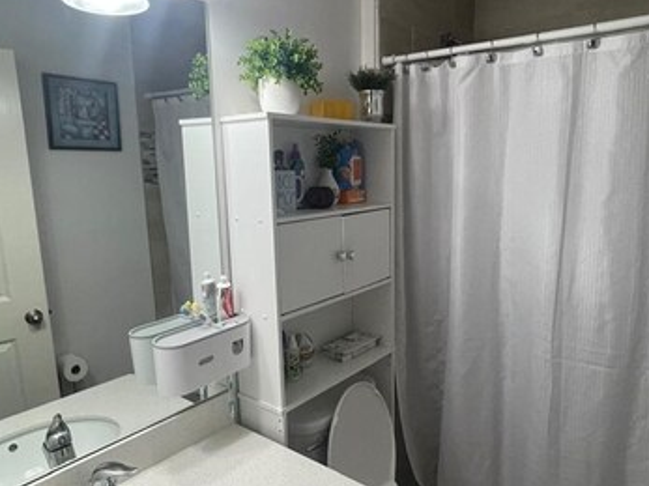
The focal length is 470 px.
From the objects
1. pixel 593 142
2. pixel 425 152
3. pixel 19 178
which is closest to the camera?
pixel 19 178

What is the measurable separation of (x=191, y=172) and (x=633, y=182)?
122 centimetres

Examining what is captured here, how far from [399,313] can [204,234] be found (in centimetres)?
85

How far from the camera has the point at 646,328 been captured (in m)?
1.33

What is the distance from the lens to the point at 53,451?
3.50ft

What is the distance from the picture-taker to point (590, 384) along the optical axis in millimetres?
1435

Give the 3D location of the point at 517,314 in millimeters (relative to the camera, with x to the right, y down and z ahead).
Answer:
(660, 246, 1560)

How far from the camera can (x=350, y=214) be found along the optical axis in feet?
4.77

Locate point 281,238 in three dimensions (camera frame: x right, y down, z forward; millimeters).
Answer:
(-105, -10, 1246)

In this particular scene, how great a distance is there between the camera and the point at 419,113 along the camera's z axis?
1655mm

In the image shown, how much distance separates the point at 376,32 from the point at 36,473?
158cm

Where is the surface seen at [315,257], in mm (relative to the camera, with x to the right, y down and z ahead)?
(-19, 42, 1352)

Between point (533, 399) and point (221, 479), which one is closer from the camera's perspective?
point (221, 479)

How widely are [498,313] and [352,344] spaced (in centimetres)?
52

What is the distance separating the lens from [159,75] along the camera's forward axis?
1200mm

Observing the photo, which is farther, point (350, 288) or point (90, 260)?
point (350, 288)

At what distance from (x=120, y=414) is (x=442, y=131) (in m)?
1.28

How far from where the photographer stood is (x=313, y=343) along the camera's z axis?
1639 millimetres

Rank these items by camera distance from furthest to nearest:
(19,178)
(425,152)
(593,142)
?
(425,152)
(593,142)
(19,178)

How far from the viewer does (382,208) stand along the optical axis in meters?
1.58

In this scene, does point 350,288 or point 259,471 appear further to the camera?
point 350,288

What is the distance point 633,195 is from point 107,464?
152 cm

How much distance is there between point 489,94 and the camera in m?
1.52
